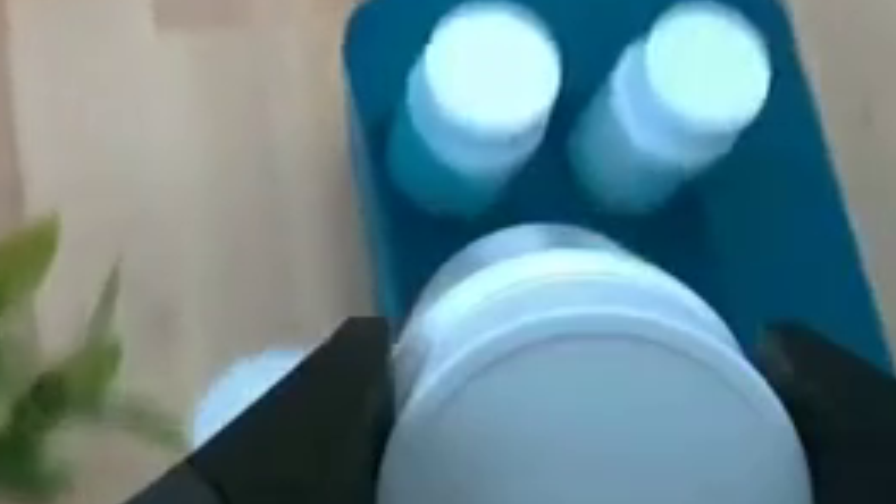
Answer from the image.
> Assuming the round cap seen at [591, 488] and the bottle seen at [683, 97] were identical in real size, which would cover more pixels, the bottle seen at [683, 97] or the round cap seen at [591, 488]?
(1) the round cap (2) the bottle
1
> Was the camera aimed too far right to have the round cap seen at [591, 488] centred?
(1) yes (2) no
2
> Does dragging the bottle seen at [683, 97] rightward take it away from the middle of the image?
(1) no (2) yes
2
